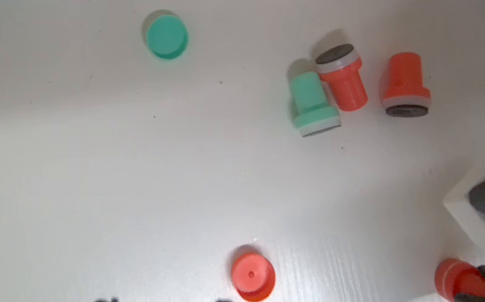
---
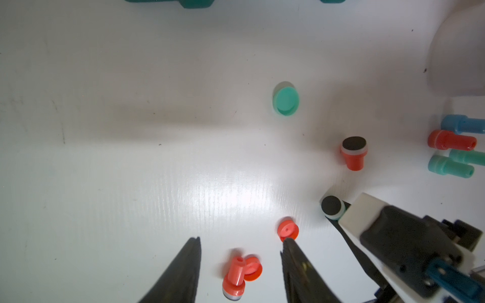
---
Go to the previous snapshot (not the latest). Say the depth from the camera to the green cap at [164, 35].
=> 23.8 cm
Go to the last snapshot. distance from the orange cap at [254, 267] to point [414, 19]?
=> 33.4 cm
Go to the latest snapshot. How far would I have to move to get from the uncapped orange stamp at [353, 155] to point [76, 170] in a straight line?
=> 26.7 cm
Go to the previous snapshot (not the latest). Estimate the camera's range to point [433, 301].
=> 30.5 cm
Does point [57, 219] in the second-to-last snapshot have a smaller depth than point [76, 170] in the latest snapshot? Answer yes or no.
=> no
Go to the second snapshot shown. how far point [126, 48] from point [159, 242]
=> 16.7 cm
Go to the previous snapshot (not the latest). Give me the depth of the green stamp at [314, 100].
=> 25.6 cm
